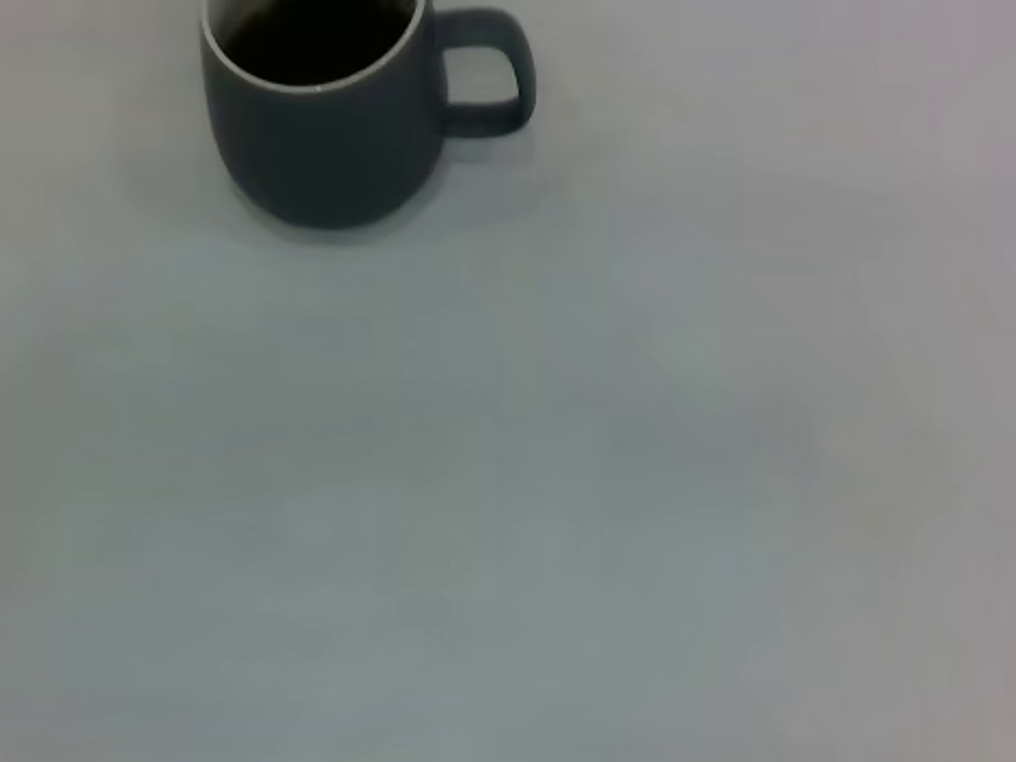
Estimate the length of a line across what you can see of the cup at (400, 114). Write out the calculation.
Physical span ≈ 12.8 cm
Edge pixels: (209, 114), (530, 114)
Span in pixels = 530 - 209 = 321 px
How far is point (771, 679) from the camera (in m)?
0.453
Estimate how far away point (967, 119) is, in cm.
52.0
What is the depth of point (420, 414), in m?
0.497
